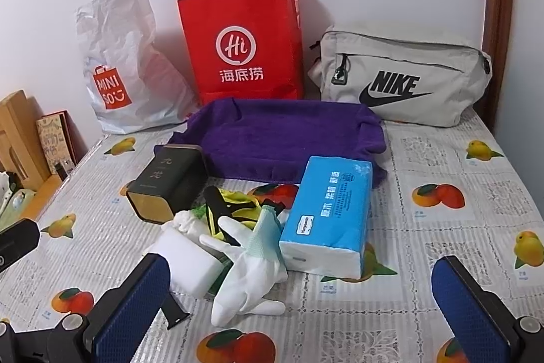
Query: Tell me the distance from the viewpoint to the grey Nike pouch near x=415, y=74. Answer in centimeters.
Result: 55.0 centimeters
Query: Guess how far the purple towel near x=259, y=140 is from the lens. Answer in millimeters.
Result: 579 millimeters
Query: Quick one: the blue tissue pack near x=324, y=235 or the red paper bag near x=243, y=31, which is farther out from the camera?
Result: the red paper bag
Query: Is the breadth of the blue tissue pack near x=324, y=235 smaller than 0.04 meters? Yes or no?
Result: no
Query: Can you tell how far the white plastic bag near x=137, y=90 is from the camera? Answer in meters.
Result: 0.562 meters
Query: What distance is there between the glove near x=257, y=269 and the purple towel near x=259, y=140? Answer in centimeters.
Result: 31.5 centimeters
